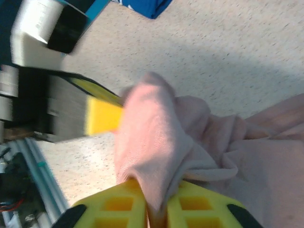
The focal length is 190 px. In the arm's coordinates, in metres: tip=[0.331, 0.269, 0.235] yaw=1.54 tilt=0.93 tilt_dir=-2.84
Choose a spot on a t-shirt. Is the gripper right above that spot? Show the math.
T-shirt: pixel (152, 143)
Where the gripper would land: (155, 184)
Offset right in the picture ≈ 0.002 m
Offset up in the picture ≈ 0.019 m
Picture right, in the arm's axes = (cos(yaw), sin(yaw)) = (cos(1.54), sin(1.54)) = (0.031, 1.000)
Picture up, in the arm's axes = (-sin(yaw), cos(yaw)) = (-1.000, 0.031)
Move = offset right × picture right + offset up × picture up = 0.002 × (0.031, 1.000) + 0.019 × (-1.000, 0.031) = (-0.019, 0.003) m
Target = tip + move = (0.331, 0.269) + (-0.019, 0.003) = (0.312, 0.272) m
Length of the move = √((-0.019)² + 0.003²) = 0.019 m
Lined up (within 0.02 m)? 0.019 < 0.02, so yes
